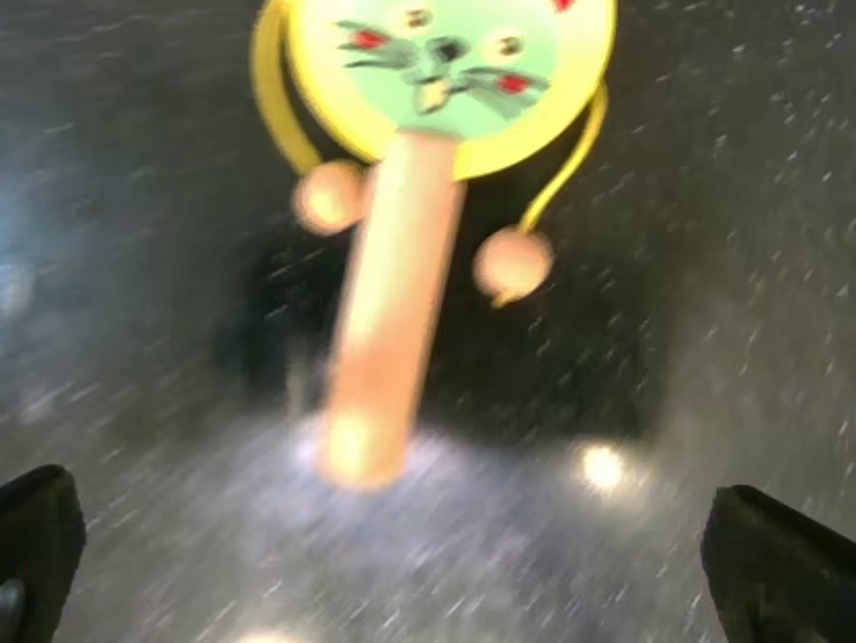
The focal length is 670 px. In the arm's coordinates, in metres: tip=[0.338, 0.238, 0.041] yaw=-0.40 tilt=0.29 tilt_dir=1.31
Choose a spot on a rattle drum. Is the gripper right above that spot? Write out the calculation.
Rattle drum: at (415, 194)
Spot straight below the gripper: (406, 452)
Error right in the picture ≈ 0.000 m
Error up in the picture ≈ 0.043 m
Picture right, in the arm's axes = (cos(yaw), sin(yaw)) = (cos(-0.40), sin(-0.40)) = (0.921, -0.389)
Picture up, in the arm's axes = (-sin(yaw), cos(yaw)) = (0.389, 0.921)
Move = error right × picture right + error up × picture up = 0.000 × (0.921, -0.389) + 0.043 × (0.389, 0.921) = (0.017, 0.040) m
Target = tip + move = (0.338, 0.238) + (0.017, 0.040) = (0.355, 0.278) m
Length of the move = √(0.017² + 0.040²) = 0.043 m
Lined up (within 0.02 m)? 0.043 ≥ 0.02, so no
